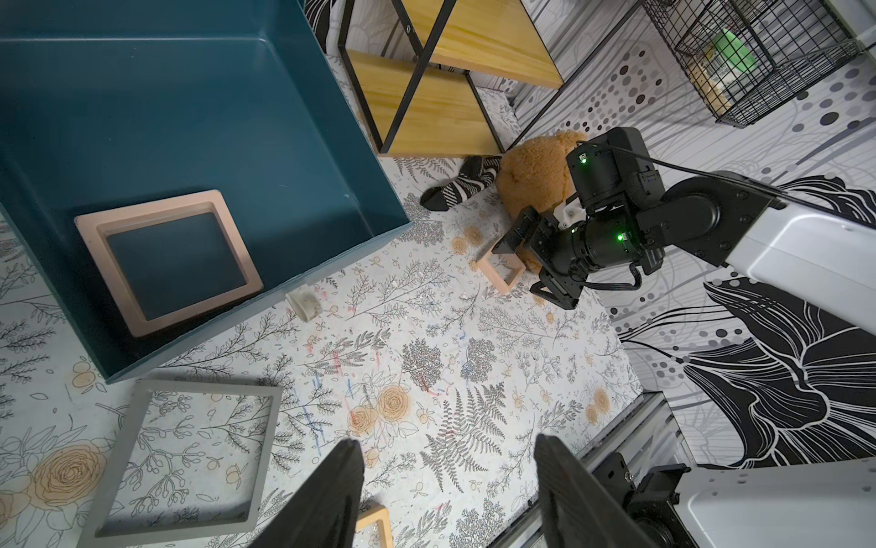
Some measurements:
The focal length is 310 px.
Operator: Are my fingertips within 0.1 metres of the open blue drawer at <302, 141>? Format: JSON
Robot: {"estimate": false}
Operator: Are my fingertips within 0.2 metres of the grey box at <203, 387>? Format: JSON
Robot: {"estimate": false}
